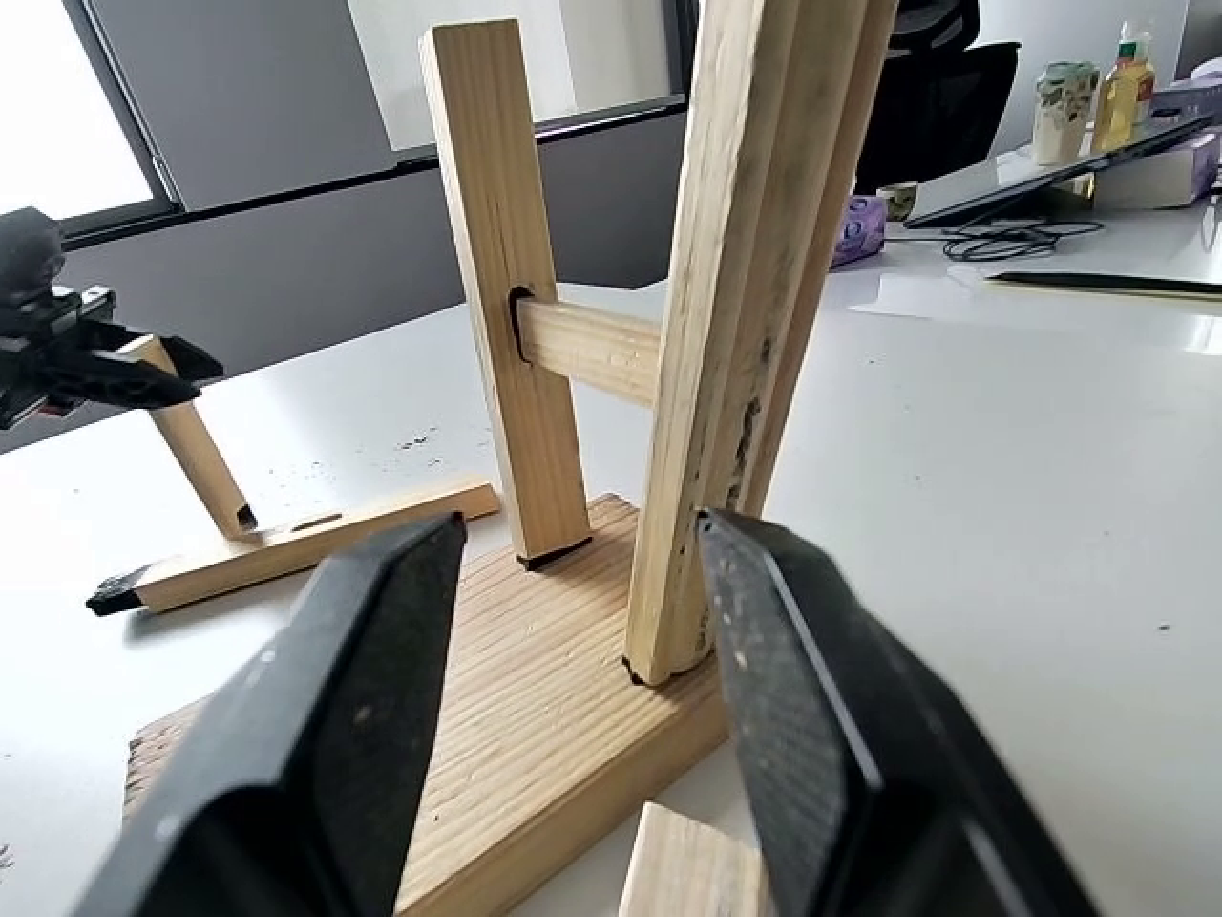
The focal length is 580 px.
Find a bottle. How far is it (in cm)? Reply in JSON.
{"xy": [1127, 94], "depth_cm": 84.0}
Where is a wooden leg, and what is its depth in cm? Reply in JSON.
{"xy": [472, 62], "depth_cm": 20.9}
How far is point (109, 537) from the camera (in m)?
0.44
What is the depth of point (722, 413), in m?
0.14
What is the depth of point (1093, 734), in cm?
18.0
